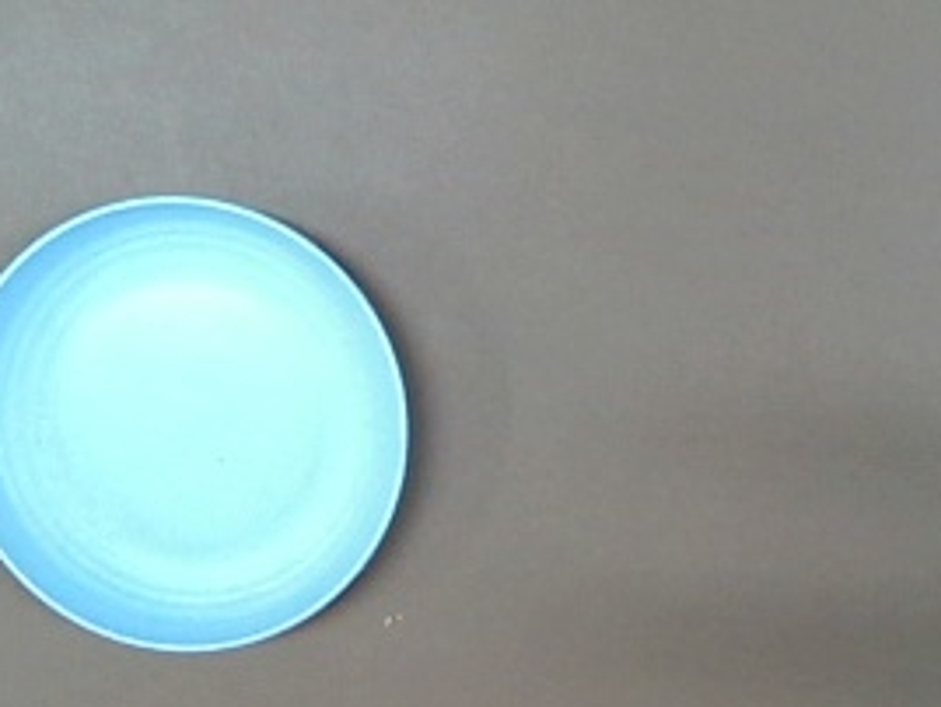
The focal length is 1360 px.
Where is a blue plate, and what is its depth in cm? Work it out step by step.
Position in the image: (180, 414)
Edge pixels: (180, 197), (180, 649)
Size in the image = 649 − 197 = 452 px
Real size ≈ 19.8 cm
Distance from the camera = focal length × real size / size in the image = 1360 × 19.8 / 452 = 59.6 cm
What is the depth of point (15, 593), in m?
0.62
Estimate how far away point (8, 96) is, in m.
0.59
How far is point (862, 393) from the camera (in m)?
0.60
